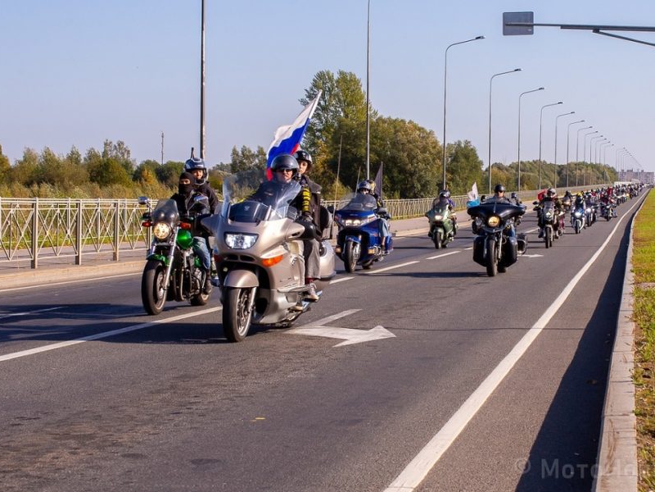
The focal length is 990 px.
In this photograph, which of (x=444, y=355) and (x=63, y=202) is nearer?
(x=444, y=355)

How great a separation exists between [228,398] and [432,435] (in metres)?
1.73

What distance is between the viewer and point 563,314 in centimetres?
1270

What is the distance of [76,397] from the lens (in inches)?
285

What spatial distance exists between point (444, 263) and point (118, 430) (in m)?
16.8

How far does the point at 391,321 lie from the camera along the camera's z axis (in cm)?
1189

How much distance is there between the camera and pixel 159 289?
1192 cm

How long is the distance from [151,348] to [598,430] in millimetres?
4603

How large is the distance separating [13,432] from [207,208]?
6.52 m

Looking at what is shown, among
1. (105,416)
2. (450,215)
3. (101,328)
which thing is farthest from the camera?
(450,215)

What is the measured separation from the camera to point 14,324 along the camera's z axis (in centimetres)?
1123

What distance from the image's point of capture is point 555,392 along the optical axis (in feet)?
25.0

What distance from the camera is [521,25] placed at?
2622 cm

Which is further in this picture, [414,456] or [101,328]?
[101,328]

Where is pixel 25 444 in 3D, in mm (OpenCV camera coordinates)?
(-1773, 1167, 5843)

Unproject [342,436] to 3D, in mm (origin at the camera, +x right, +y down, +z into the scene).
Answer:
(94, 1184, 6188)

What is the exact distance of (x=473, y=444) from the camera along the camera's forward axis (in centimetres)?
601

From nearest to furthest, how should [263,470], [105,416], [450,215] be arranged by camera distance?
1. [263,470]
2. [105,416]
3. [450,215]

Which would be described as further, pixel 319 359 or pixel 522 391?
pixel 319 359

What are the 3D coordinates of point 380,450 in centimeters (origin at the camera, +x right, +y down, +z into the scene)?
(31, 120, 586)

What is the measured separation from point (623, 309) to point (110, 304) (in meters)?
6.66

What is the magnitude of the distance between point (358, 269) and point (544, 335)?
9685 millimetres

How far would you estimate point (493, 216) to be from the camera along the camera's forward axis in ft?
59.8
